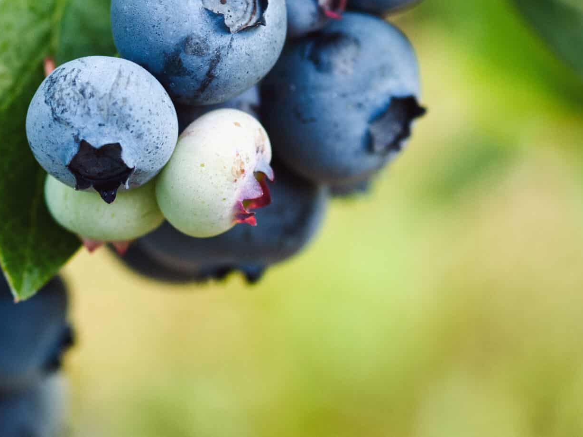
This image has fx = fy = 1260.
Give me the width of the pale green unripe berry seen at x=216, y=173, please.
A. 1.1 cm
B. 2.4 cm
A

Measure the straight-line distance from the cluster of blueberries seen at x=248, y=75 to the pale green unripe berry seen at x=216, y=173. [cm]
0.9 cm

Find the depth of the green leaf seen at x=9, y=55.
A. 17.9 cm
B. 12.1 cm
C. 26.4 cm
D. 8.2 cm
B

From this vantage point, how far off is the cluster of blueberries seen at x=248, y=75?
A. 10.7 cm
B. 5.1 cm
A

